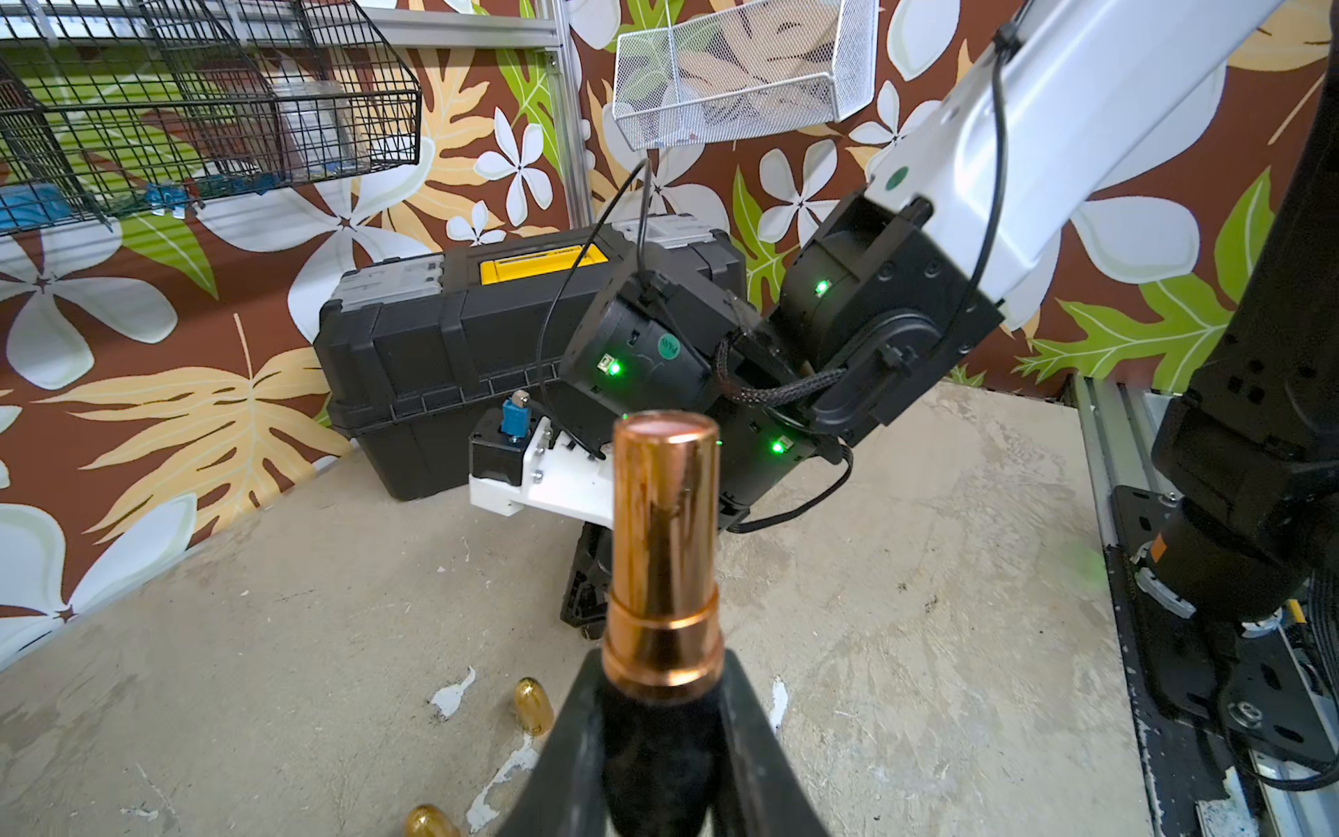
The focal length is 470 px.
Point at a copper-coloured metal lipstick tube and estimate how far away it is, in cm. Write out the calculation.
Position in the image: (662, 655)
Opposite edges: (613, 557), (713, 557)
Apparent span = 713 - 613 = 100 px
True span: about 1.5 cm
Distance = focal length * true span / apparent span = 470 * 1.5 / 100 = 7.0 cm
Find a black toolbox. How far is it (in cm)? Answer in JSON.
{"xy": [425, 341], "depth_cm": 40.1}
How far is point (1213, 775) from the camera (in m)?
0.256
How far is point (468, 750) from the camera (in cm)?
29.0
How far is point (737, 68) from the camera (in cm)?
59.3
